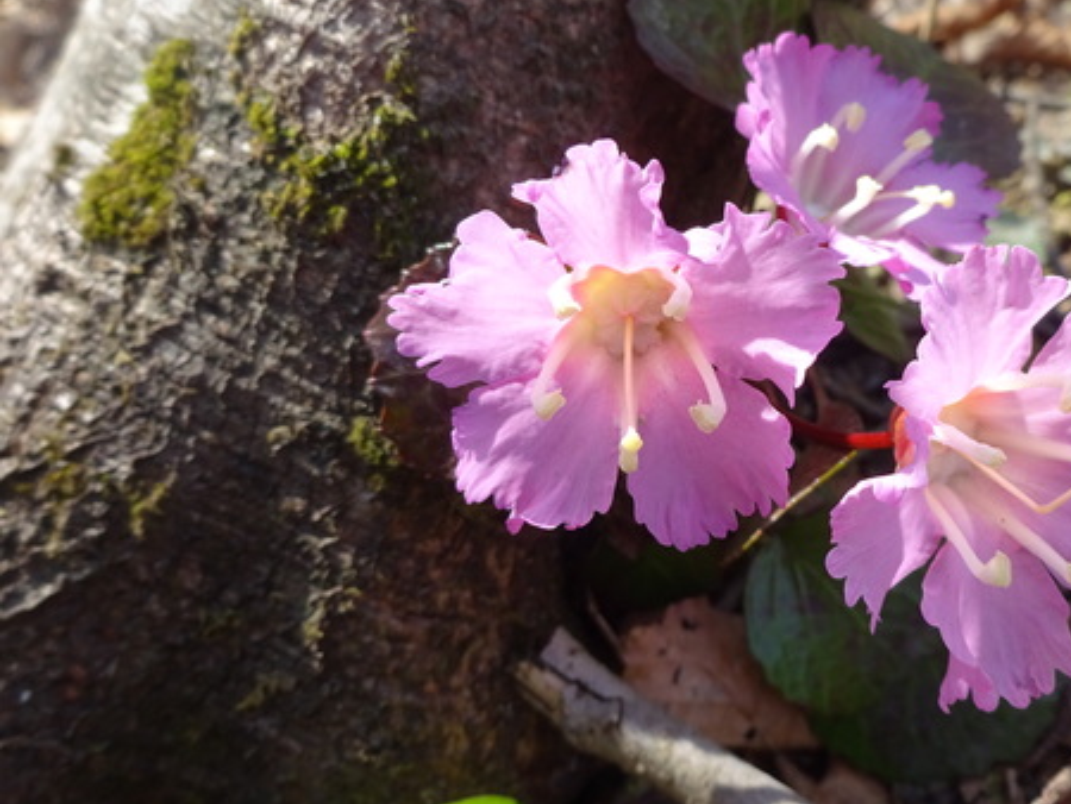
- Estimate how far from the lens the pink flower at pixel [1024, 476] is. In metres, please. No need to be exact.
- 0.15 m or so.
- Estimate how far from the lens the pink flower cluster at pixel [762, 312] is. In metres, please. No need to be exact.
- 0.14 m or so.
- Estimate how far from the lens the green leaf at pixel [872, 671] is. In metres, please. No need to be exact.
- 0.18 m or so.
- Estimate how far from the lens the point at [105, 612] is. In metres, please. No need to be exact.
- 0.16 m or so.
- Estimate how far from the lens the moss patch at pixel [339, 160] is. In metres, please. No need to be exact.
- 0.16 m or so.
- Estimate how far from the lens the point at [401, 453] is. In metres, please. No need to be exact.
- 0.16 m or so.
